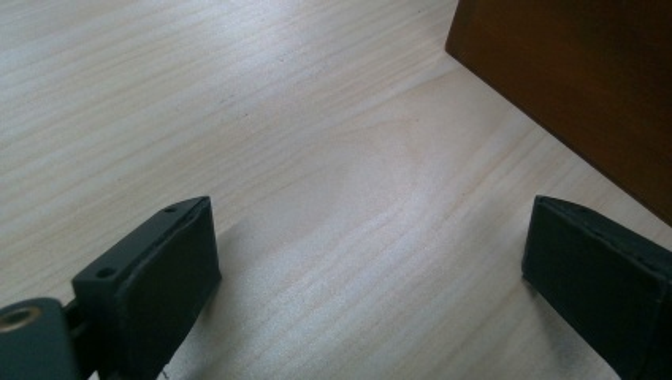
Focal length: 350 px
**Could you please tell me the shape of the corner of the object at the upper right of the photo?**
Angular, with straight edges

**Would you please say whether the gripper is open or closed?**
It is open

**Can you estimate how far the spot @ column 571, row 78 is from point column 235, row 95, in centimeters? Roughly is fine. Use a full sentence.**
In the real scene, point column 235, row 95 and the spot @ column 571, row 78 are separated by 13 centimetres, point to point.

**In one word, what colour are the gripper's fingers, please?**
Black

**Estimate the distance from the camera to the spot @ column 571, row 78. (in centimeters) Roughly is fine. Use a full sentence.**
The spot @ column 571, row 78 sits 12 centimetres from the camera.

